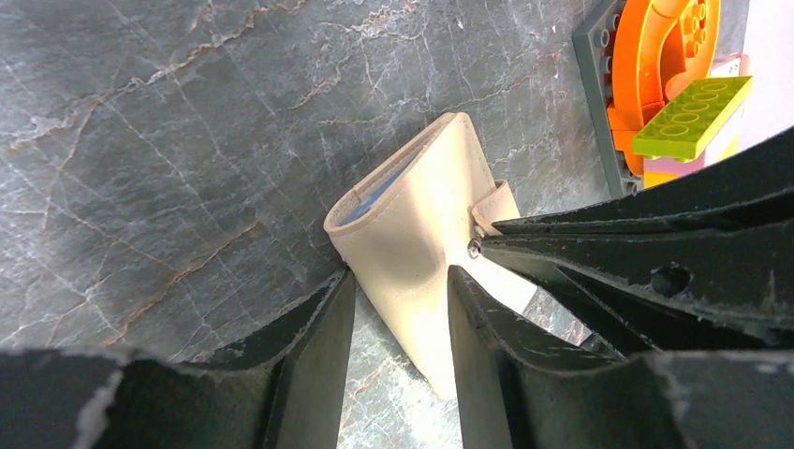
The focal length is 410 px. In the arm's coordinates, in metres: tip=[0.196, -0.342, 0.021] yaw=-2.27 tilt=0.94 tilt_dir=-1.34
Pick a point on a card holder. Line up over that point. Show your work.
Card holder: pixel (412, 224)
Where the gripper would land: (397, 276)
Gap right in the picture ≈ 0.003 m
Gap up in the picture ≈ 0.020 m
Picture right, in the arm's axes = (cos(yaw), sin(yaw)) = (cos(-2.27), sin(-2.27)) = (-0.644, -0.765)
Picture up, in the arm's axes = (-sin(yaw), cos(yaw)) = (0.765, -0.644)
Move = gap right × picture right + gap up × picture up = 0.003 × (-0.644, -0.765) + 0.020 × (0.765, -0.644) = (0.013, -0.015) m
Goal = tip + move = (0.196, -0.342) + (0.013, -0.015) = (0.209, -0.357) m
Length of the move = √(0.013² + (-0.015)²) = 0.01985 m
Lined up before the move (within 0.02 m)? 0.01985 < 0.02, so yes
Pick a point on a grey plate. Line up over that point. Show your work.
Grey plate: pixel (597, 89)
Where the gripper would land: (397, 276)
Gap right in the picture ≈ 0.155 m
Gap up in the picture ≈ 0.082 m
Picture right, in the arm's axes = (cos(yaw), sin(yaw)) = (cos(-2.27), sin(-2.27)) = (-0.644, -0.765)
Picture up, in the arm's axes = (-sin(yaw), cos(yaw)) = (0.765, -0.644)
Move = gap right × picture right + gap up × picture up = 0.155 × (-0.644, -0.765) + 0.082 × (0.765, -0.644) = (-0.037, -0.171) m
Goal = tip + move = (0.196, -0.342) + (-0.037, -0.171) = (0.159, -0.513) m
Length of the move = √((-0.037)² + (-0.171)²) = 0.175 m
Lined up before the move (within 0.02 m)? 0.175 ≥ 0.02, so no
